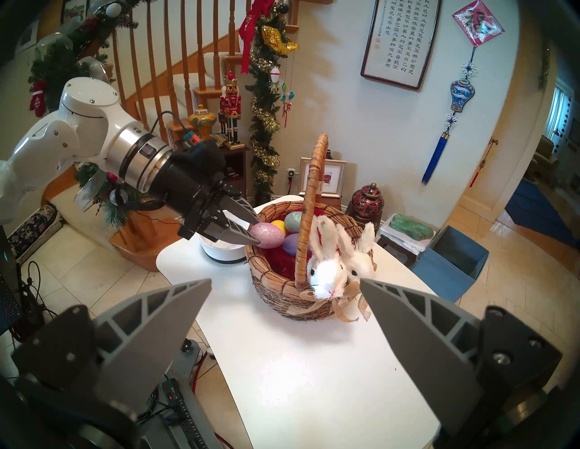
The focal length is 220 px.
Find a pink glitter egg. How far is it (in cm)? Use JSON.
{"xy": [268, 235], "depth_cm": 34.1}
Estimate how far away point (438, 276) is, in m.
1.233
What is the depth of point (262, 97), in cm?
118.6
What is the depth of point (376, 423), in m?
0.267
